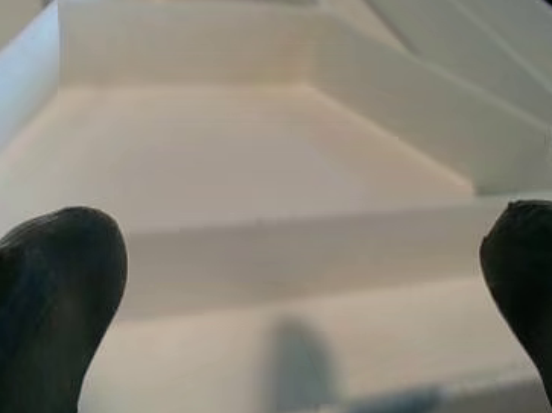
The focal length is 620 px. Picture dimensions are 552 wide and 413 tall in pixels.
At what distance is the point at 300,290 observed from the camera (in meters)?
0.160

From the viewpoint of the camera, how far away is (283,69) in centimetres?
24.6

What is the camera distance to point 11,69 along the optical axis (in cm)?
18.4

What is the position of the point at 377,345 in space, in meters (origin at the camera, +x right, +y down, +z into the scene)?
(0.026, 0.035, 0.155)

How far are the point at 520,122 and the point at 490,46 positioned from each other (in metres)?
0.059

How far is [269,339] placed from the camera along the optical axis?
0.152 m

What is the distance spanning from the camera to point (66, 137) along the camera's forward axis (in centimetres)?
20.3

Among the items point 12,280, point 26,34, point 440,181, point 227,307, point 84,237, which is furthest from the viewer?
point 440,181

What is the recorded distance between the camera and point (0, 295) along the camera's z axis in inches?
2.65

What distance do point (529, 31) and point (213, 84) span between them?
0.154 meters

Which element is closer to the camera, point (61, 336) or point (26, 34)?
point (61, 336)

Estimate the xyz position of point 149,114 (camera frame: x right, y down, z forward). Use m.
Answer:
(-0.046, -0.033, 0.222)

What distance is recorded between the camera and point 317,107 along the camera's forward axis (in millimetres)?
247

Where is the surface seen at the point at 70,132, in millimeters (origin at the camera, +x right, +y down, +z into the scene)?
(-69, -25, 206)

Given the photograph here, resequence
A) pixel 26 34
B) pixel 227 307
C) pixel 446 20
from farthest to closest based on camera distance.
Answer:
pixel 446 20
pixel 26 34
pixel 227 307

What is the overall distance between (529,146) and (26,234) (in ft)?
0.593

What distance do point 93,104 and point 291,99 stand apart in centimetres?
7.7

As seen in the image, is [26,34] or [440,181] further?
[440,181]

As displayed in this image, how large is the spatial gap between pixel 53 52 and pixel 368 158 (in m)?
0.117

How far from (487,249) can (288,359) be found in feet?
0.207

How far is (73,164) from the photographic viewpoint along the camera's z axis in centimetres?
19.5

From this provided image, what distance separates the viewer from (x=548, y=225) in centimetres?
8.6

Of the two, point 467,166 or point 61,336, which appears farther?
point 467,166
